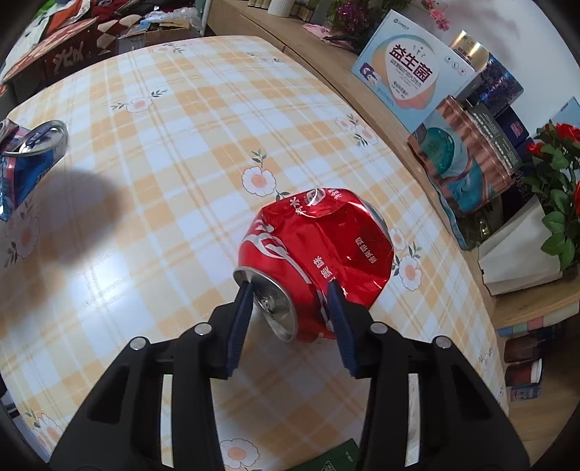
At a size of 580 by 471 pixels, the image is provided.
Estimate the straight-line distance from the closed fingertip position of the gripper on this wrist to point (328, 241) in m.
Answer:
0.038

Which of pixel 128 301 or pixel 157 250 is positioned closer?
pixel 128 301

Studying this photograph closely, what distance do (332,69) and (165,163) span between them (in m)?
0.505

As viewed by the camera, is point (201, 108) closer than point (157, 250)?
No

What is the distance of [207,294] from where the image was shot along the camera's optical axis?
13.6 cm

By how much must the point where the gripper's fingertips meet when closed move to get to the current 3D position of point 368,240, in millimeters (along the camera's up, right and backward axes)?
(31, 47, -4)

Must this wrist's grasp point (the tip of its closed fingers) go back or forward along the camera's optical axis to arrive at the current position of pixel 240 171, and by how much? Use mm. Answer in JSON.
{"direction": "forward", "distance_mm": 54}

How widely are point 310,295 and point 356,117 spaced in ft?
0.972

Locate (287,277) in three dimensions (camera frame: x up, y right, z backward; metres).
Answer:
(-0.022, -0.001, -0.106)

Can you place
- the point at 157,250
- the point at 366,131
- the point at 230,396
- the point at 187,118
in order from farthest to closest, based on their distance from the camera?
the point at 366,131 → the point at 187,118 → the point at 157,250 → the point at 230,396

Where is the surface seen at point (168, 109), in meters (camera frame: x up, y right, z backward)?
(0.129, -0.129, -0.183)

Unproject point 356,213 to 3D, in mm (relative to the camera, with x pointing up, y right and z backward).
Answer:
(11, 40, -132)

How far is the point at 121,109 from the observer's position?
6.40 inches

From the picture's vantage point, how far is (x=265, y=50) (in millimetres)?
314

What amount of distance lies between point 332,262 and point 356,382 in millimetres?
109

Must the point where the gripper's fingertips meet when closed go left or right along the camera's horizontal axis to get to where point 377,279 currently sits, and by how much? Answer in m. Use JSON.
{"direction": "right", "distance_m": 0.056}

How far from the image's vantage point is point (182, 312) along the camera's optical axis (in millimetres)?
125

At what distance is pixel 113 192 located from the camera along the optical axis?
134 millimetres

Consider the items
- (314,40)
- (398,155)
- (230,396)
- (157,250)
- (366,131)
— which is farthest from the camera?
(314,40)

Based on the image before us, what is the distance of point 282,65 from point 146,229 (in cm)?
33.8

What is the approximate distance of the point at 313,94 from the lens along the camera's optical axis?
0.930ft

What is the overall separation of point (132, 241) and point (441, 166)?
463 millimetres

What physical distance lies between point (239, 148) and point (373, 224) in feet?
0.449

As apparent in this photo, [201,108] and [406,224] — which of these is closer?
[201,108]

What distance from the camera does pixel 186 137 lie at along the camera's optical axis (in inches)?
7.00

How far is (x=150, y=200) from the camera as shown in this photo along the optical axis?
14.4 centimetres

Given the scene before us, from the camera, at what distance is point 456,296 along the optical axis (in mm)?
230
